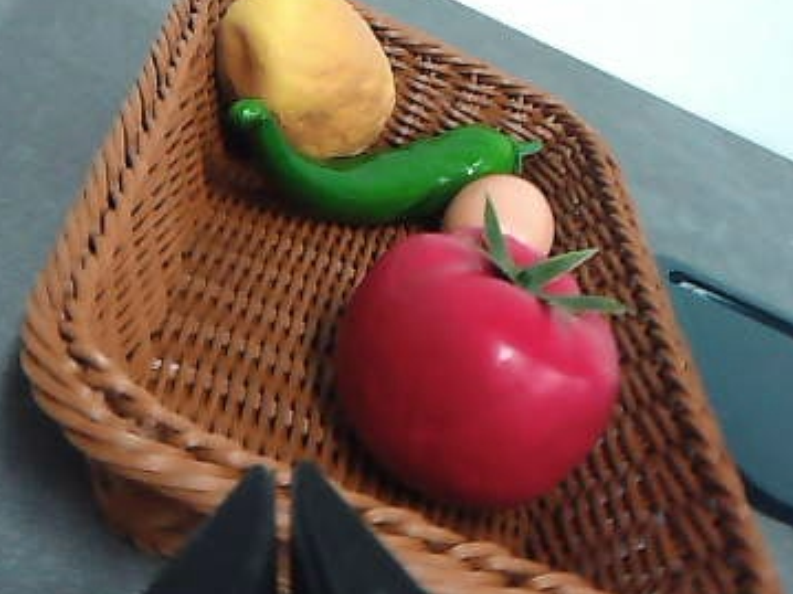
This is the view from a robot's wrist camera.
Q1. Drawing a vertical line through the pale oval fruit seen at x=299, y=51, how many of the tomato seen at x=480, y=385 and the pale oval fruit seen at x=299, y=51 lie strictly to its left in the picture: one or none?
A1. none

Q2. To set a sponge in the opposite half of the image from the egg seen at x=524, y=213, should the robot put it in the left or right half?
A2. left

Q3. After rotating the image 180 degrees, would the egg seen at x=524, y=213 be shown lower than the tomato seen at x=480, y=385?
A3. yes

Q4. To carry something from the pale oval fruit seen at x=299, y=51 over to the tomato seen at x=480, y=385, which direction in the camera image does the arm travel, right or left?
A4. right

